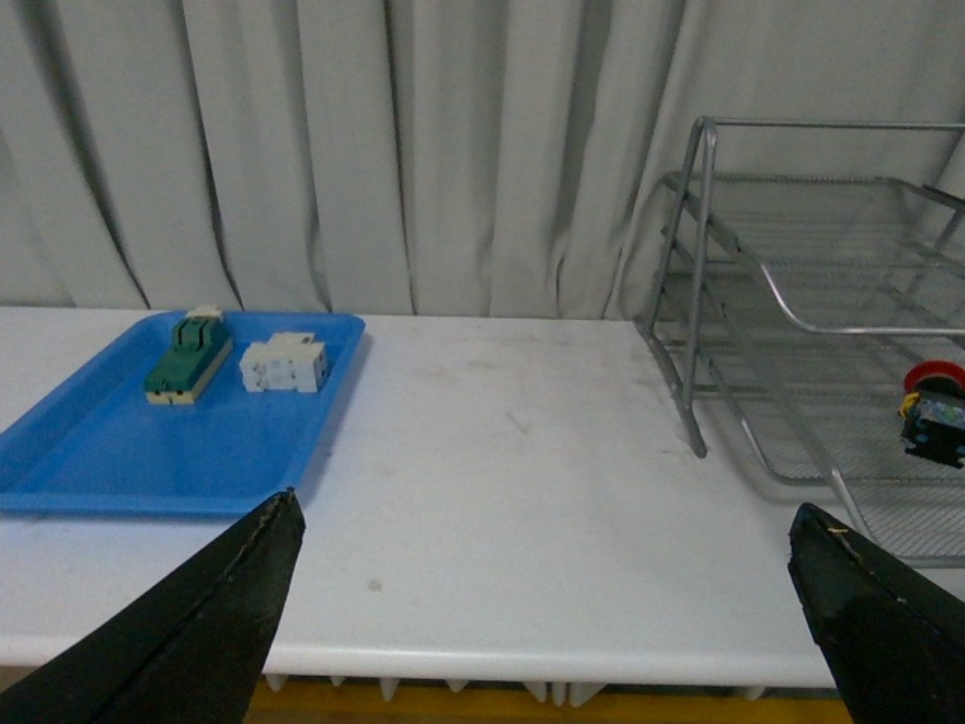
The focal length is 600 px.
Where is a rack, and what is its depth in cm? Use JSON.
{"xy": [697, 302], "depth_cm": 53.1}
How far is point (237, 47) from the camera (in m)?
0.58
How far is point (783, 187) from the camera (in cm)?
64.2
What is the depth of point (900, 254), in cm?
66.8
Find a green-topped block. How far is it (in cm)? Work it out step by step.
Position in the image: (187, 355)
Edge pixels: (169, 347), (213, 377)
Apparent size = sqrt((213 - 169)^2 + (377 - 347)^2) = 53 px
True size: about 5.5 cm
Distance from the camera = focal length * true size / apparent size = 600 * 5.5 / 53 = 62.3 cm
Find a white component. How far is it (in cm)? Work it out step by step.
Position in the image: (287, 365)
Edge pixels: (240, 362), (327, 362)
Apparent size = 327 - 240 = 87 px
True size: about 8.4 cm
Distance from the camera = focal length * true size / apparent size = 600 * 8.4 / 87 = 57.9 cm
